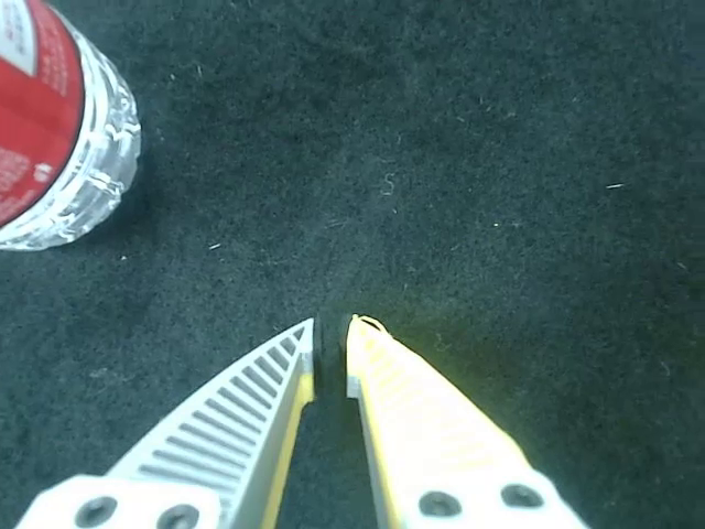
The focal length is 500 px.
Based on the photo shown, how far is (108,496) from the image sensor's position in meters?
0.07

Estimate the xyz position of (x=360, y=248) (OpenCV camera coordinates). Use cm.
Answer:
(0.6, -0.3, 14.0)

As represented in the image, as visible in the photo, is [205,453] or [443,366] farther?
[443,366]

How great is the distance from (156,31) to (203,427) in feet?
0.37

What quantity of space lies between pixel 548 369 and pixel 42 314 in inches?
5.57

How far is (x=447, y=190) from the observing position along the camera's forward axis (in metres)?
0.14

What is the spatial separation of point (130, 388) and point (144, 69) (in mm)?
90

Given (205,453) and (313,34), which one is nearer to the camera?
(205,453)

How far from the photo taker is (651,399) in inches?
5.36

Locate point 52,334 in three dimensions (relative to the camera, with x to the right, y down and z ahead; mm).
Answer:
(-81, 21, 142)

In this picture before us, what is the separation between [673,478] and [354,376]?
0.312 feet

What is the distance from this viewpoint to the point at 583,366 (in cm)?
13.7

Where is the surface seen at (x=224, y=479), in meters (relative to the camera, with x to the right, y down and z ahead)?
(-0.018, 0.035, 0.079)

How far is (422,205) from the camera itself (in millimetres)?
140

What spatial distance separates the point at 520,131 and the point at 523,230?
2.8cm

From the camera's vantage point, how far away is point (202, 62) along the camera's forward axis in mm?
144

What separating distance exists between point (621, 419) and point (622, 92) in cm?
9.0

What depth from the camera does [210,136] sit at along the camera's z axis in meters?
0.14

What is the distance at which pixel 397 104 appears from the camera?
0.14 metres

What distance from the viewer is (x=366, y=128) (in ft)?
0.47
